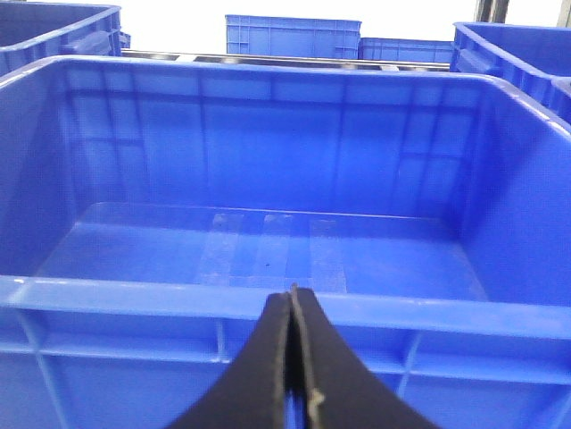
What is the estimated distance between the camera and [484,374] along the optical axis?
0.165 meters

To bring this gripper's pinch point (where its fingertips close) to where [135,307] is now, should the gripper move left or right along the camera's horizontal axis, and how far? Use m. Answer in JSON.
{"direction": "left", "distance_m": 0.053}

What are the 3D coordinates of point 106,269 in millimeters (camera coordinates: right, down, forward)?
(-160, 59, 402)

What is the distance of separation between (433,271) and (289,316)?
0.351 m

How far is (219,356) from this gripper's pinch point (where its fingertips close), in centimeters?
6.1

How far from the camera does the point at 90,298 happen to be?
0.500ft

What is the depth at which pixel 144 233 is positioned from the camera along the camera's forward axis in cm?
44.8

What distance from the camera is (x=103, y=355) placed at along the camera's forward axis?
16.5 centimetres

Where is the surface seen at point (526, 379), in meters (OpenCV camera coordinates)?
(0.091, 0.065, 0.164)

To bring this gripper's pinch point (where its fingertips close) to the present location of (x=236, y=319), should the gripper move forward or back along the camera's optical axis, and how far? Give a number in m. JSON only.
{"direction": "forward", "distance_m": 0.045}

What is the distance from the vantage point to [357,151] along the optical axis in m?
0.447

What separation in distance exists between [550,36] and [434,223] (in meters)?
0.429

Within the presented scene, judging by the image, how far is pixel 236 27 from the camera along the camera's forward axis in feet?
4.455

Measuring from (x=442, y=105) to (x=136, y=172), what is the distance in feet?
1.043

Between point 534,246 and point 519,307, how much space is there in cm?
19.3

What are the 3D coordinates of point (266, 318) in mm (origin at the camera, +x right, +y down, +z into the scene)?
(-4, 25, 97)

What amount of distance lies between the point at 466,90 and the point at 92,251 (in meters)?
0.384

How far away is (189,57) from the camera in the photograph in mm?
1038

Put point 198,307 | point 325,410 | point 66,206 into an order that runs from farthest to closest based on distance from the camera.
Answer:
point 66,206 > point 198,307 > point 325,410

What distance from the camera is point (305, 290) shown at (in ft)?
0.373

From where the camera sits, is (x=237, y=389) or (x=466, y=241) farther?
(x=466, y=241)

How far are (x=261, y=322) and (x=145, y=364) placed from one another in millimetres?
102

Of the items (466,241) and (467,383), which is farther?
(466,241)

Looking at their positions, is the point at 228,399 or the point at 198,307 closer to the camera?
the point at 228,399

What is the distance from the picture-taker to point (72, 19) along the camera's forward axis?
2.314ft

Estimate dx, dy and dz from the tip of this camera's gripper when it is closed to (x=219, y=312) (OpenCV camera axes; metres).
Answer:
(-0.025, 0.005, 0.036)

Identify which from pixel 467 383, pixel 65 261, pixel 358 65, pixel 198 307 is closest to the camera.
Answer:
pixel 198 307
